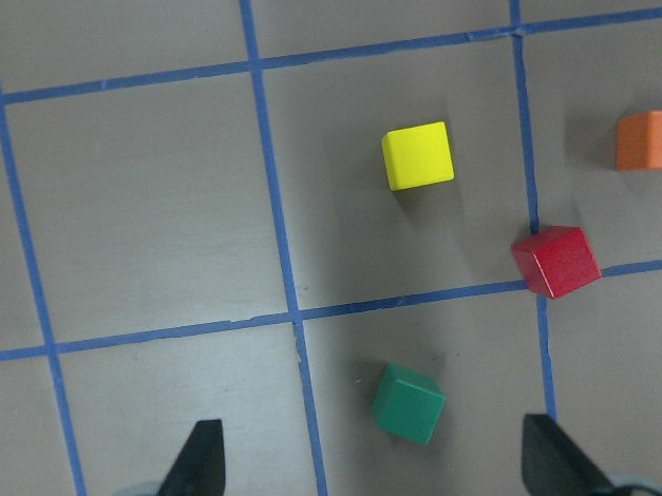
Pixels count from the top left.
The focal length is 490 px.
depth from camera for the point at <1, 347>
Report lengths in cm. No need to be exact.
around 49 cm
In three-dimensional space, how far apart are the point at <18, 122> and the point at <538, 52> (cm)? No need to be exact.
around 51 cm
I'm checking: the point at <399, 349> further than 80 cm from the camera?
nope
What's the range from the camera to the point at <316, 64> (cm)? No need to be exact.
around 47 cm
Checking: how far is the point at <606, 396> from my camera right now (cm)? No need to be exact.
around 51 cm
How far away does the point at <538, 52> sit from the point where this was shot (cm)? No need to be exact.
around 48 cm
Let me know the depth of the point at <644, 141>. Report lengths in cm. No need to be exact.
around 46 cm
